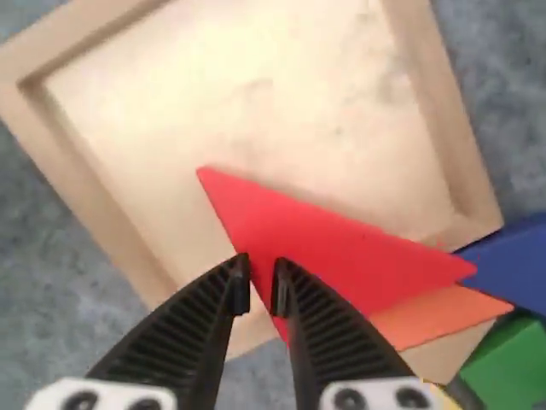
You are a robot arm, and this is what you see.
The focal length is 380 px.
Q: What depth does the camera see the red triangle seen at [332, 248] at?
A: Roughly 12.6 cm
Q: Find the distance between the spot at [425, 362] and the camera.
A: Roughly 14.7 cm
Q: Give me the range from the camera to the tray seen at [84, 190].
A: Roughly 12.0 cm
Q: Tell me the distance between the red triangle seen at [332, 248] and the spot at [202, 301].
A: Roughly 4.6 cm
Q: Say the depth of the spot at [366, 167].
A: Roughly 12.5 cm
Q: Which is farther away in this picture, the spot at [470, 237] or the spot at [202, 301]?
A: The spot at [470, 237]
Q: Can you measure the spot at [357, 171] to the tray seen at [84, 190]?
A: Roughly 8.6 cm
